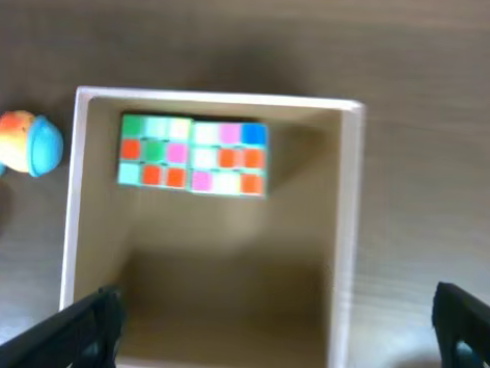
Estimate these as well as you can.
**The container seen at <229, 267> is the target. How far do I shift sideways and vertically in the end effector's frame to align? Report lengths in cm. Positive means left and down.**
[3.9, 13.6]

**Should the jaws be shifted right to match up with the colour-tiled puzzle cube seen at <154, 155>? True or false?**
False

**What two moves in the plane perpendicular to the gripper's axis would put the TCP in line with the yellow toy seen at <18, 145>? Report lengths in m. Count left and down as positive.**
[0.218, 0.021]

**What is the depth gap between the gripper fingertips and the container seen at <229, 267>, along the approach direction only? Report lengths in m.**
0.183

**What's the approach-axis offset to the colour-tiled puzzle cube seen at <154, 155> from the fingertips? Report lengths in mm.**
179

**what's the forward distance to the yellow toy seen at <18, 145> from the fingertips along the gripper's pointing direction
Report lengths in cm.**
20.0

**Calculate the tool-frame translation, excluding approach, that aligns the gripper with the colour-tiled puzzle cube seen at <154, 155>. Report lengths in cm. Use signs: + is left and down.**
[9.3, 2.2]

